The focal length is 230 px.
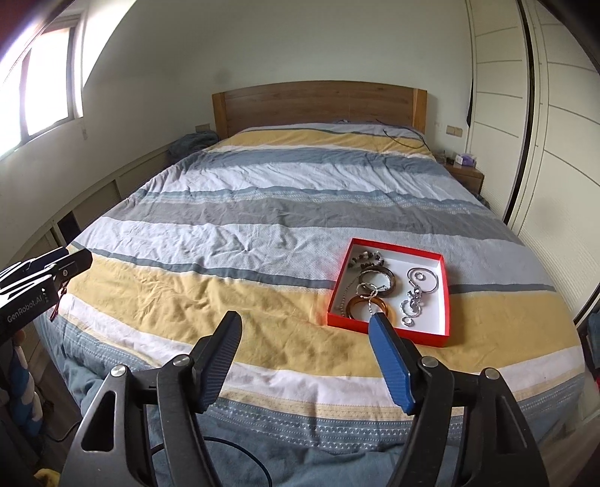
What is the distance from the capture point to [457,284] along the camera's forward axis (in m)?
0.409

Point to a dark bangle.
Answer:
(377,277)

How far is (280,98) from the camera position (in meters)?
1.623

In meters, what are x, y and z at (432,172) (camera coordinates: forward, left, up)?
(1.018, -0.658, 0.431)

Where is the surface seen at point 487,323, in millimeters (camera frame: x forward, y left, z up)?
(324, -344, -128)

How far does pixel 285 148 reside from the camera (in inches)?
52.93

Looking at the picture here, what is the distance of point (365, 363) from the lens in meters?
0.309

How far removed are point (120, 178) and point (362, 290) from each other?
189.4cm

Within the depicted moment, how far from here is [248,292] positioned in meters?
0.427

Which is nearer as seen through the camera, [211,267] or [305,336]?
[305,336]

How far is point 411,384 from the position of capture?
6.8cm

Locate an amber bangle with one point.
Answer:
(369, 305)

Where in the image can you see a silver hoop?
(423,279)

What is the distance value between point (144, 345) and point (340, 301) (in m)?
0.370

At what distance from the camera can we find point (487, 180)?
136.7 cm

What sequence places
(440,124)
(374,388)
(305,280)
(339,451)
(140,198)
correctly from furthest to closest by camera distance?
1. (440,124)
2. (140,198)
3. (305,280)
4. (374,388)
5. (339,451)

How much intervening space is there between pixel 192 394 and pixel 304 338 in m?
0.299

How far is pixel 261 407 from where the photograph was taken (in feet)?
0.848

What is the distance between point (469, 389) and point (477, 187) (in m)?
2.056

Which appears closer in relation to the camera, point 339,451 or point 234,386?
point 339,451

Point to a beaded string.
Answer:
[366, 256]
